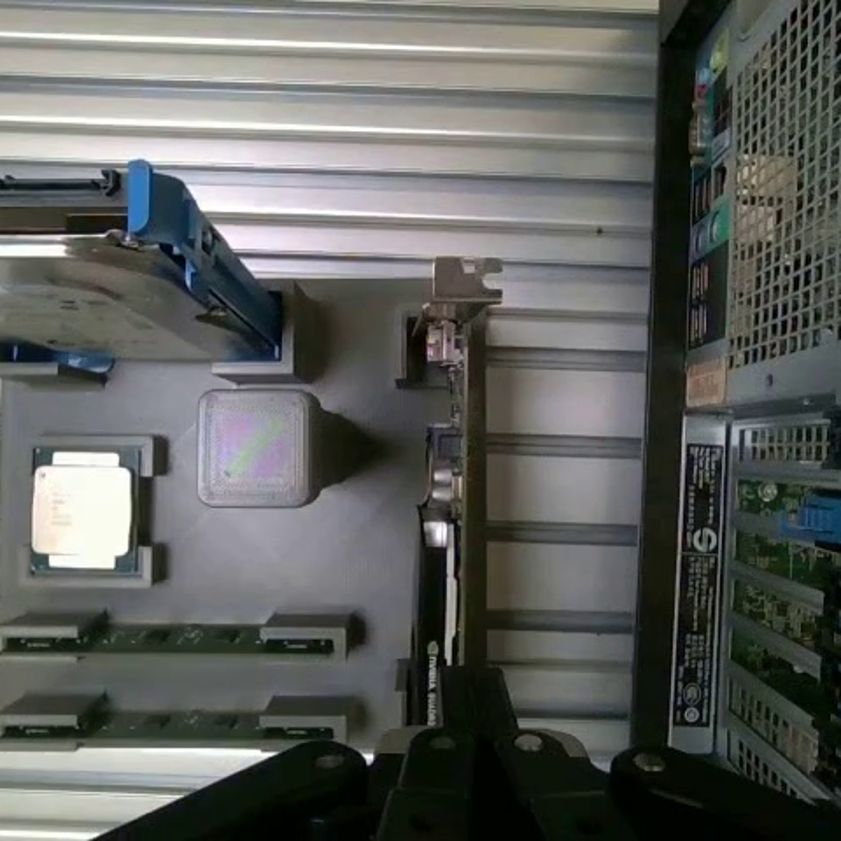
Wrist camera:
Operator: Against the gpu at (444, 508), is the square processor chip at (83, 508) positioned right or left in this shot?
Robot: left
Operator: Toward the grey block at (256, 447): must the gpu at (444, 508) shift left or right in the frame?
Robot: left
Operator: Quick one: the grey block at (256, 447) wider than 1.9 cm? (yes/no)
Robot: yes
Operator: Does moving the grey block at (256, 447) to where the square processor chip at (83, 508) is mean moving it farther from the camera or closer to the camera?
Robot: farther
